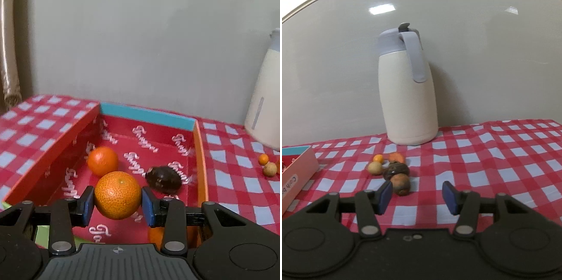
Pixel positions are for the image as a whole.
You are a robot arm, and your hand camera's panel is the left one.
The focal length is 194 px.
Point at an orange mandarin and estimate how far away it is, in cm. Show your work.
Location: (118, 194)
Opposite edges: (118, 170), (118, 220)
Size in the image = 220 − 170 = 50 px
Physical size ≈ 3.5 cm
Distance = focal length × physical size ÷ size in the image = 194 × 3.5 ÷ 50 = 13.6 cm
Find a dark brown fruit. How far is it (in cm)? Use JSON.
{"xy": [163, 179], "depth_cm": 21.2}
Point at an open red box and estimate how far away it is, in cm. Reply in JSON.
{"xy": [56, 152], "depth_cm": 22.1}
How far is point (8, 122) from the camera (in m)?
0.375
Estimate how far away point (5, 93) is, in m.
0.528
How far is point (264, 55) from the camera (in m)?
0.353
